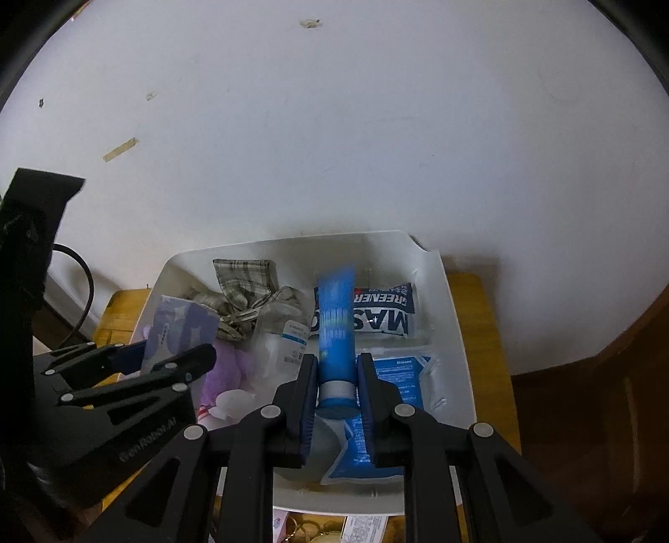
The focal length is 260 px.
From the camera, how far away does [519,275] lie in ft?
1.130

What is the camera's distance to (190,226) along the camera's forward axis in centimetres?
28.8

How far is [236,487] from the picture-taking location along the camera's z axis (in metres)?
0.045

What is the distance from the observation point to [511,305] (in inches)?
16.02

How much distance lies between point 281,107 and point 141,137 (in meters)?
0.168

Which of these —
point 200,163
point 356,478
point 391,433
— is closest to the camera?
point 391,433

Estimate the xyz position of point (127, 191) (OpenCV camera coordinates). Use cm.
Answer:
(-26.6, -12.1, 23.4)

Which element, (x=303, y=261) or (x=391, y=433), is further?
(x=303, y=261)

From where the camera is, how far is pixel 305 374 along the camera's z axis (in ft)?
0.328

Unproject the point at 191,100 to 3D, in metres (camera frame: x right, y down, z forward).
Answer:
(-0.142, -0.182, 0.176)

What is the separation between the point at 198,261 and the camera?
0.295m

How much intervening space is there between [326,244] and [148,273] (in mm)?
310

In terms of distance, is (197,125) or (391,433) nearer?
(391,433)

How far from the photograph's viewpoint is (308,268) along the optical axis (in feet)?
0.996

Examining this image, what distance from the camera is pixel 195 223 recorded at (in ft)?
0.934

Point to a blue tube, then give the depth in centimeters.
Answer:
(335, 330), 11.9 centimeters

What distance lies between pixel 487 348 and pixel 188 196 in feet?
1.278

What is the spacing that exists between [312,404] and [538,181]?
330 mm
